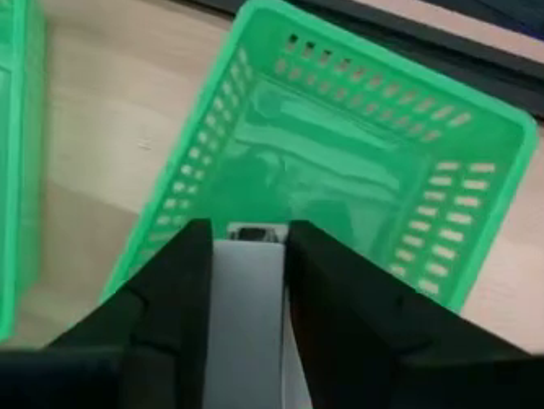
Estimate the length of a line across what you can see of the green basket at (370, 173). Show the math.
Actual span ≈ 12.1 cm
Edge pixels: (178, 144), (476, 280)
Apparent span = √((476 − 178)² + (280 − 144)²) = 328 px
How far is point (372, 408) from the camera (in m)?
0.07
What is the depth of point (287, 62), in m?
0.22
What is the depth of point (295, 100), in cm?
24.3
